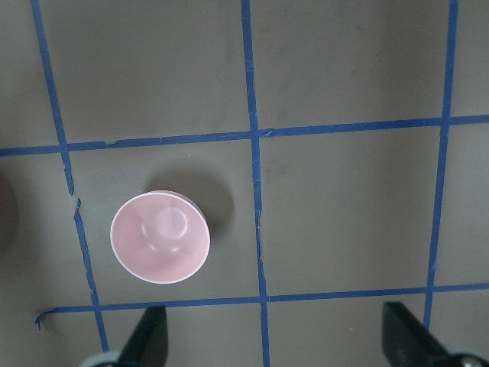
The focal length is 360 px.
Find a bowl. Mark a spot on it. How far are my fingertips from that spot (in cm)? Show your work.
Where the fingertips would meet: at (272, 312), depth ≈ 16.0 cm
Bowl: at (160, 237), depth ≈ 48.1 cm
Ahead = object depth - fingertip depth = 48.1 - 16.0 = 32.1 cm
Right of the fingertips ≈ -12.7 cm
Down from the fingertips ≈ 1.4 cm
Straight-line distance = √(ahead² + right² + down²) = √(32.1² + (-12.7)² + 1.4²) = 34.5 cm
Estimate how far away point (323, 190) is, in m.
0.463
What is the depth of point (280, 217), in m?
0.475
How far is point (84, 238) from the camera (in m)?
0.488
